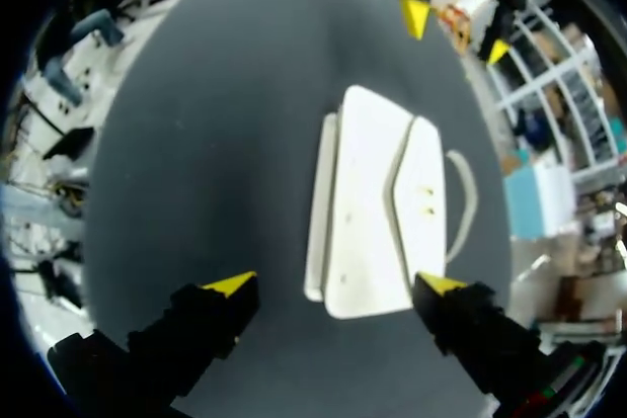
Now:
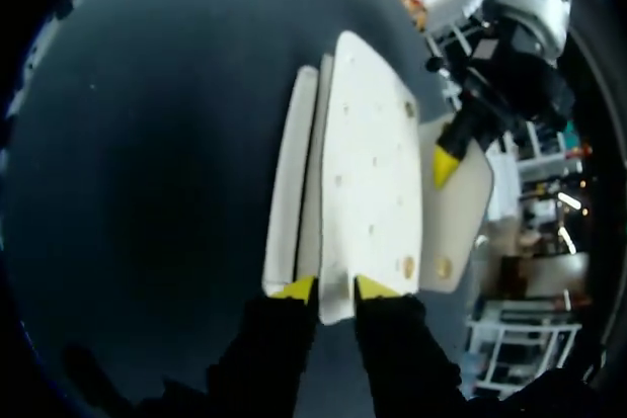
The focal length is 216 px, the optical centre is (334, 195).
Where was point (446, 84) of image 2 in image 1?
[499, 95]
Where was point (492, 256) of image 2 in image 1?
[552, 277]
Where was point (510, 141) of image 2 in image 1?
[564, 150]
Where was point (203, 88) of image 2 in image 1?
[257, 136]
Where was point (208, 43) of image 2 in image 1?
[257, 98]
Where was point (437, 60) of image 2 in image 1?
moved
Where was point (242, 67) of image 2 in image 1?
[286, 117]
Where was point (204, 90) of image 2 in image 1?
[258, 137]
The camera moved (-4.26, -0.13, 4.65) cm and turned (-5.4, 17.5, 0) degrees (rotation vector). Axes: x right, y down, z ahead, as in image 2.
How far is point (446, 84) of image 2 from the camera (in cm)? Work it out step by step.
Same point in image 1: (499, 95)
Lens distortion: too large to triangulate
Depth by eye ≈ 247.0 cm
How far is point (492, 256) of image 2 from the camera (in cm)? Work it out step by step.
Same point in image 1: (552, 277)
Lens distortion: too large to triangulate
Depth by eye ≈ 314.5 cm
